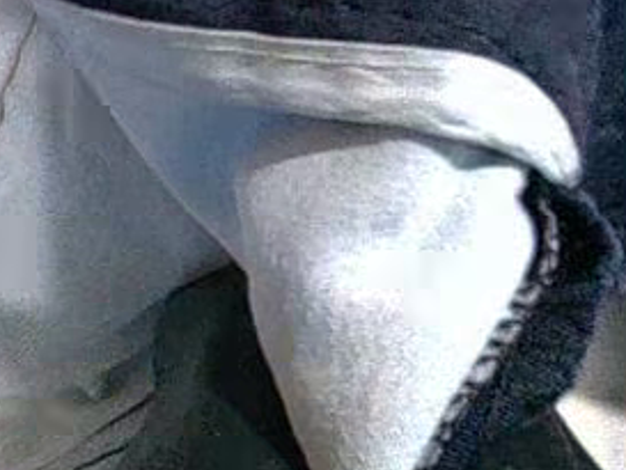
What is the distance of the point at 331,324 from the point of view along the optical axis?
6.2 centimetres

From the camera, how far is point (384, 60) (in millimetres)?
63

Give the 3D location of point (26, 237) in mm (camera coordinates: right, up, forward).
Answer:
(-36, 0, 116)

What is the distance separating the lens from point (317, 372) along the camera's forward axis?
0.062m

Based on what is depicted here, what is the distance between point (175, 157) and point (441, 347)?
2.9 cm

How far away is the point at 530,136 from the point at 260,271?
21 millimetres

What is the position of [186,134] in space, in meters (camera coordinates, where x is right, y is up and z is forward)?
(-0.010, 0.008, 0.074)

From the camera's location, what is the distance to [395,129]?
64 millimetres

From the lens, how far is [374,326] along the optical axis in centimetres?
6.2

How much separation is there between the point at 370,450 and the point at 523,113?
2.5cm

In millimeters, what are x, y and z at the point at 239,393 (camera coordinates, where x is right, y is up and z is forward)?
(-5, -11, 66)

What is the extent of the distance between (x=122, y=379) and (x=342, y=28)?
0.062m

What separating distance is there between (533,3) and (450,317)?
24 millimetres

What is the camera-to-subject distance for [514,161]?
0.065m

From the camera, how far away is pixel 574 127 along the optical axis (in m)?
0.067

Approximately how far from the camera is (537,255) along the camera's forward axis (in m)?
0.065

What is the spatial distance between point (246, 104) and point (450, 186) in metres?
0.016

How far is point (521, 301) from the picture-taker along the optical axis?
6.4 cm
